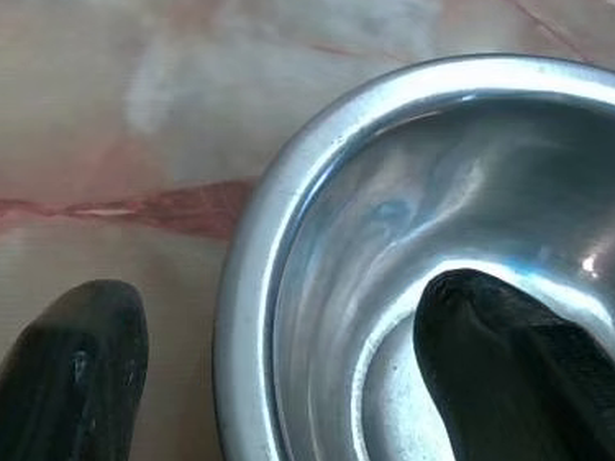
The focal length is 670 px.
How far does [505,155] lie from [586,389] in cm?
7.6

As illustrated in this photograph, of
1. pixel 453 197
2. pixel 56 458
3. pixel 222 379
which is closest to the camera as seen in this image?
pixel 56 458

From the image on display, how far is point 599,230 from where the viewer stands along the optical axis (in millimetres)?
150

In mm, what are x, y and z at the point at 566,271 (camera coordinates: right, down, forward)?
(58, 9, 157)

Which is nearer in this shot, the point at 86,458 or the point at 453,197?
the point at 86,458

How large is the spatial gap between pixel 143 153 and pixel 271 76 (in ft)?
0.14

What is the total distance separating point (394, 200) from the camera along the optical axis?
5.29 inches

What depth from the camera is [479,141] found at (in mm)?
135

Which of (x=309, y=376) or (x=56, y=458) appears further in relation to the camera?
(x=309, y=376)

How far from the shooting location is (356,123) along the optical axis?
119 mm

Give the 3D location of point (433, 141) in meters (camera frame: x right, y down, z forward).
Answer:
(0.024, -0.017, 0.131)

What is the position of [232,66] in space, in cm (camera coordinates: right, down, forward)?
(-2.0, -4.3, 17.6)

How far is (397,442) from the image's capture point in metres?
0.13

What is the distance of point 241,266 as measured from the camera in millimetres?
100

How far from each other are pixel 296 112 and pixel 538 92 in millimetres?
62

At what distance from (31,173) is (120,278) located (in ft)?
0.11

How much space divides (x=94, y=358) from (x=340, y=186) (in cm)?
5.9

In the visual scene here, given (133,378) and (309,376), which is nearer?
(133,378)

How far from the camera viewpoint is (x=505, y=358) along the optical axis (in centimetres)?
7.9

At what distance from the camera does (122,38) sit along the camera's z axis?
17.2cm

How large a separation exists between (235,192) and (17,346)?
8.6 cm

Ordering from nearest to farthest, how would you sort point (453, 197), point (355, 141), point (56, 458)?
point (56, 458) < point (355, 141) < point (453, 197)

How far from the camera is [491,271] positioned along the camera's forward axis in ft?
0.51
